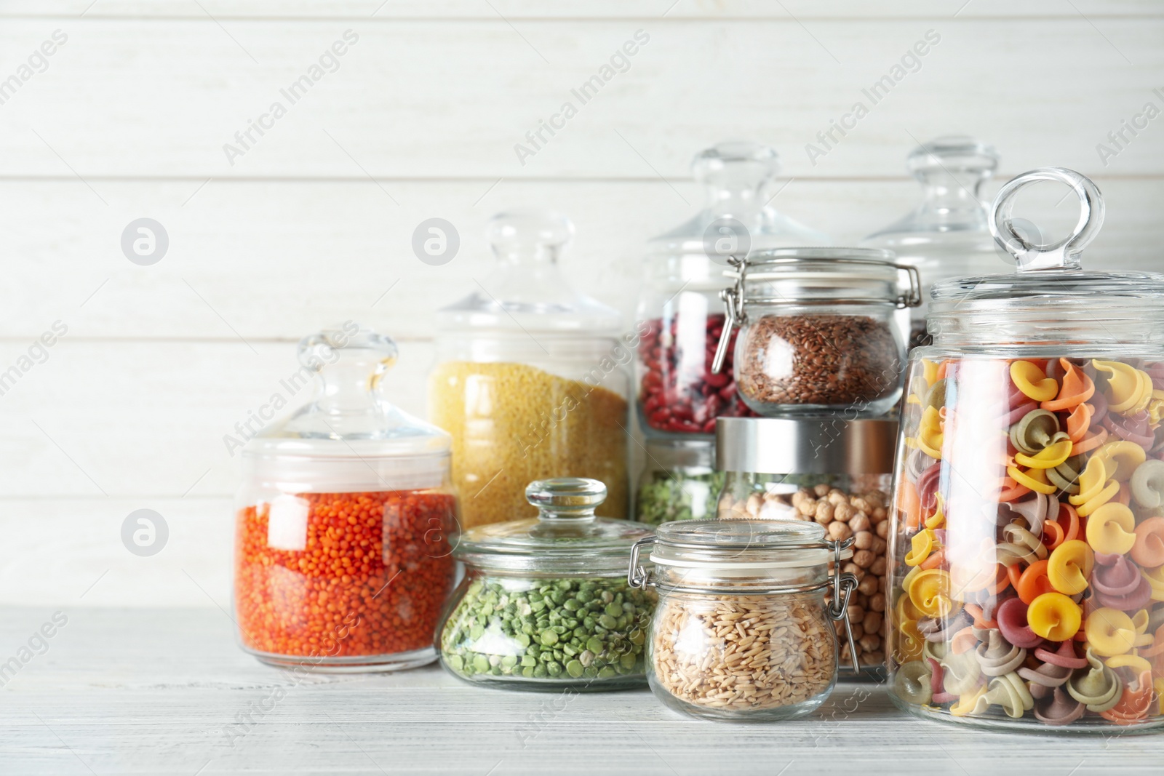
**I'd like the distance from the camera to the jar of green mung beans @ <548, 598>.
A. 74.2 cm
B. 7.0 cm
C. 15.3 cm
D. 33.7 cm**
A.

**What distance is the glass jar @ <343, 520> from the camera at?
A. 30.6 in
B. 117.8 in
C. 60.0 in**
A.

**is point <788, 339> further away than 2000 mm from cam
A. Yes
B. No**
B.

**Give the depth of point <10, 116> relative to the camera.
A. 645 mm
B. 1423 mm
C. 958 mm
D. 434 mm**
C.

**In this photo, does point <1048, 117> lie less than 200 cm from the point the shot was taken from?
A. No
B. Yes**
B.

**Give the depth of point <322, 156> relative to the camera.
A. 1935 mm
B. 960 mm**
B.

